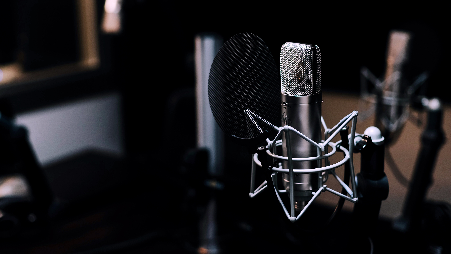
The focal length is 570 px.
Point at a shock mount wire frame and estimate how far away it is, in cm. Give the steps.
Location: (310, 171)
Edges: (249, 193), (353, 143)
Apparent size = sqrt((353 - 249)^2 + (193 - 143)^2) = 115 px
Actual size: about 13.8 cm
Depth = focal length * actual size / apparent size = 570 * 13.8 / 115 = 68.4 cm
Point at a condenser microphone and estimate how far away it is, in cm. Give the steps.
Location: (301, 115)
Edges: (300, 44), (301, 209)
Apparent size = sqrt((301 - 300)^2 + (209 - 44)^2) = 165 px
Actual size: about 19.9 cm
Depth = focal length * actual size / apparent size = 570 * 19.9 / 165 = 68.7 cm
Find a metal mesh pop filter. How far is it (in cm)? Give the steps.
Location: (244, 87)
Edges: (241, 33), (247, 137)
Apparent size = sqrt((247 - 241)^2 + (137 - 33)^2) = 104 px
Actual size: about 12.6 cm
Depth = focal length * actual size / apparent size = 570 * 12.6 / 104 = 69.1 cm
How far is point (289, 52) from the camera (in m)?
0.700
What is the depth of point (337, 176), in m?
0.728
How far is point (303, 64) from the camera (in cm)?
69.2
